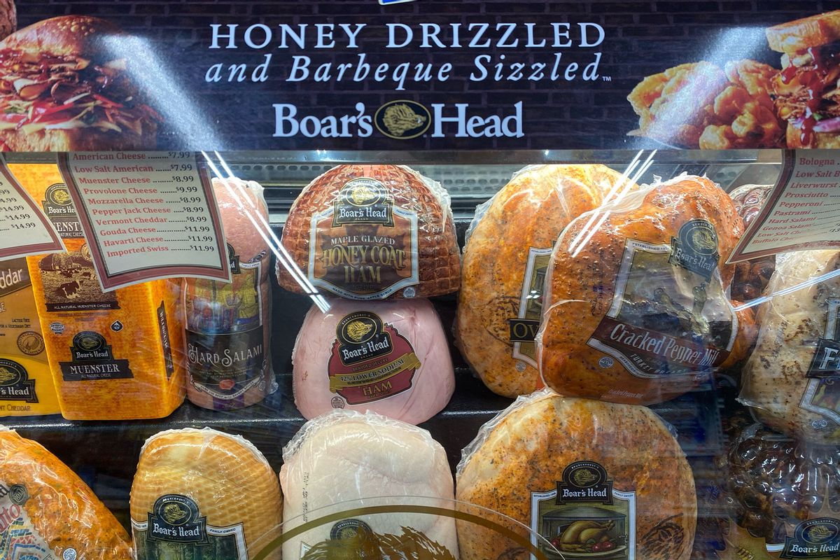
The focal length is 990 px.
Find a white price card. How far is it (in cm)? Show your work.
Pixel: (146, 215)
Opposite edges: (59, 160), (228, 268)
Apparent span = √((228 − 59)² + (268 − 160)²) = 201 px
True span ≈ 16.4 cm
Distance = focal length × true span ÷ apparent span = 990 × 16.4 ÷ 201 = 80.8 cm
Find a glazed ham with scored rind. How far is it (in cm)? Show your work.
Pixel: (368, 236)
Opposite edges: (284, 229), (457, 244)
Apparent span = √((457 − 284)² + (244 − 229)²) = 174 px
True span ≈ 16.2 cm
Distance = focal length × true span ÷ apparent span = 990 × 16.2 ÷ 174 = 92.2 cm
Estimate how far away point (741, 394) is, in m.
0.910
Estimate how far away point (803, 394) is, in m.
0.876
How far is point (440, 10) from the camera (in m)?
0.723
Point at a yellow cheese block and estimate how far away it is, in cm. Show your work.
Pixel: (102, 325)
Opposite edges: (24, 166), (148, 416)
Apparent span = √((148 − 24)² + (416 − 166)²) = 279 px
True span ≈ 25.9 cm
Distance = focal length × true span ÷ apparent span = 990 × 25.9 ÷ 279 = 91.9 cm
